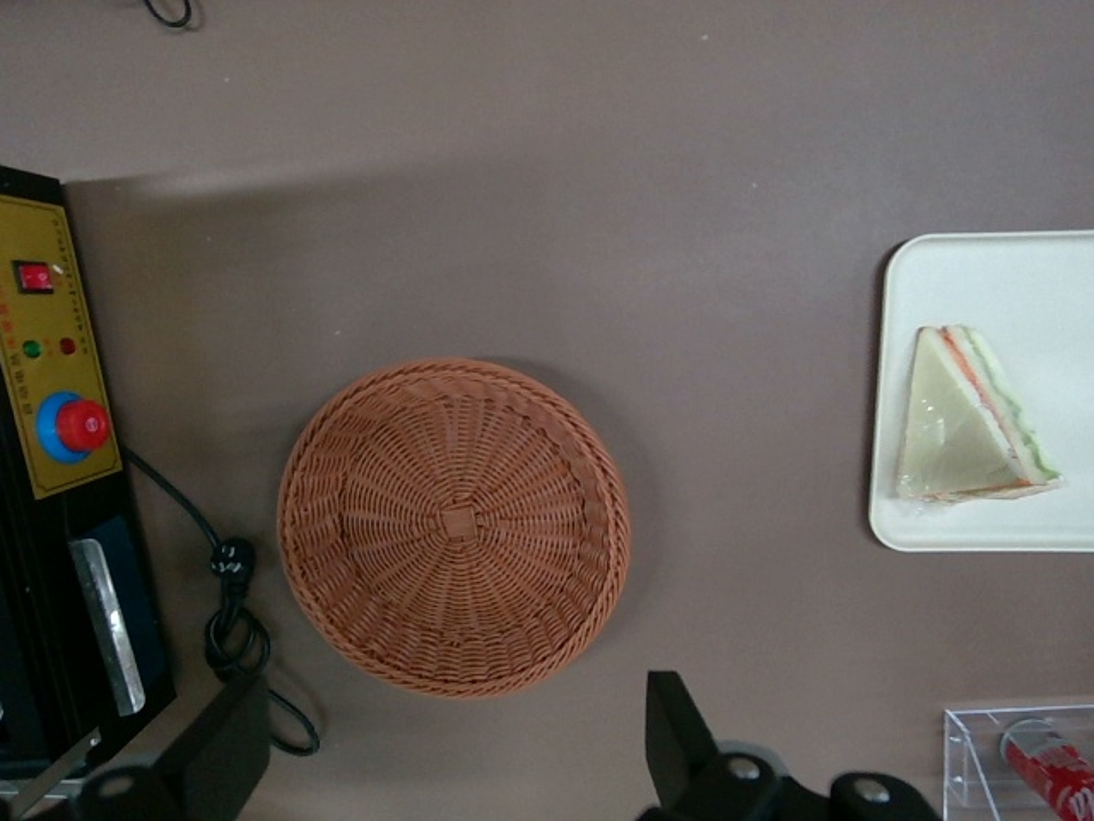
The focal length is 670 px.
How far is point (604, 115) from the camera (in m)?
0.535
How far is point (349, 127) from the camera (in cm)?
54.8
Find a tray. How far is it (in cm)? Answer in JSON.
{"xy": [1016, 286], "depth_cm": 53.5}
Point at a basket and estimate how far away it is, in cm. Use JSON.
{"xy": [453, 525], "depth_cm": 58.9}
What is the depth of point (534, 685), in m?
0.622
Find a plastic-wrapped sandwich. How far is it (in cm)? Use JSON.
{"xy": [970, 443], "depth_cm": 55.5}
